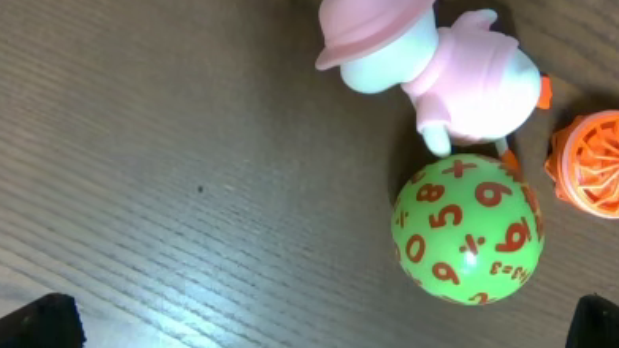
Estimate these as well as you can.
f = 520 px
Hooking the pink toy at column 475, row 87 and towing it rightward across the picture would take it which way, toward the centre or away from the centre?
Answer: away from the centre
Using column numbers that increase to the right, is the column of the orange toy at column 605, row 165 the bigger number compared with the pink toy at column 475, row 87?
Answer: yes
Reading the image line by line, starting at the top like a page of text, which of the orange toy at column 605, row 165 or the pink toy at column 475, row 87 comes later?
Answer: the orange toy
